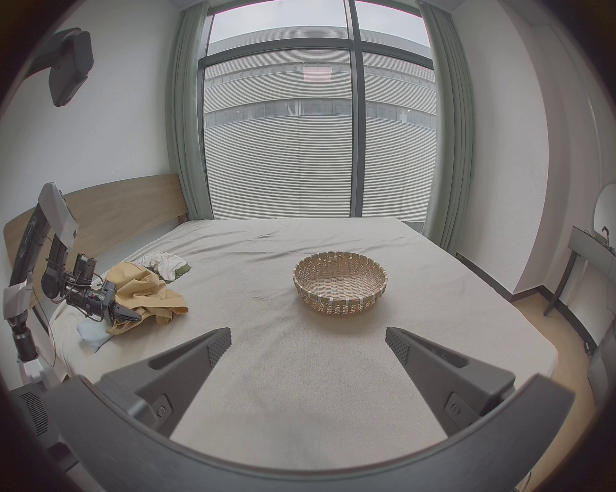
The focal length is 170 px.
[request] Distance between pixel (229, 150) and pixel (291, 348) please
In inches, please. Leave out the unit.
[reply] 63.9
[request] Measure how far pixel (382, 100) and pixel (232, 186) are from each other. In inches, please. Leave out the unit.
[reply] 60.1
[request] For pixel (370, 101) and pixel (232, 186), whose distance to the camera is larger?
[reply] pixel (232, 186)
[request] How far away does pixel (382, 100) sit from the point where this was shot? In inches, please. Leave out the unit.
[reply] 40.2
